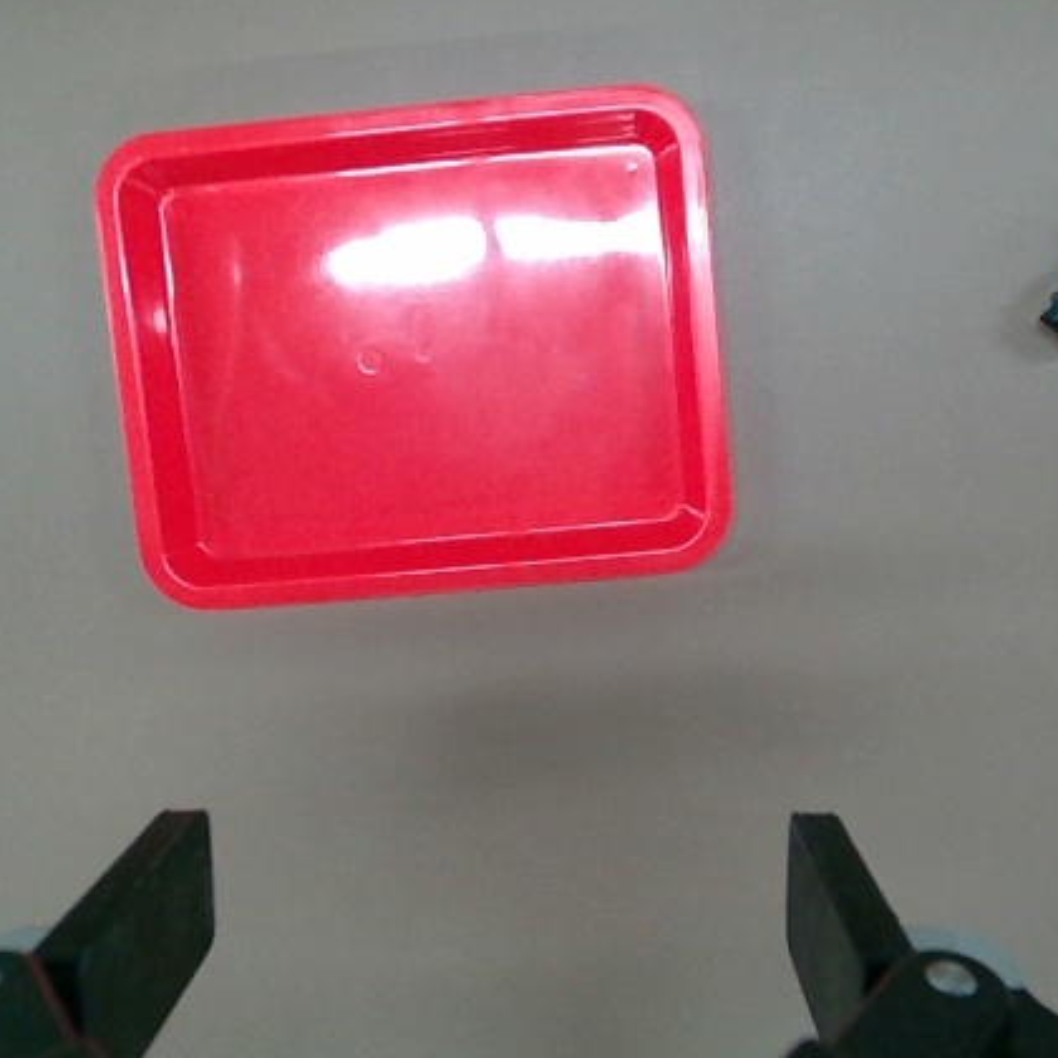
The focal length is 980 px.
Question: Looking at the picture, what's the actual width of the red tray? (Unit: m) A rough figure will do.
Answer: Probably around 0.33 meters.

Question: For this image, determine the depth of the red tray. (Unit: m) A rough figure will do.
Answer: About 0.51 meters.

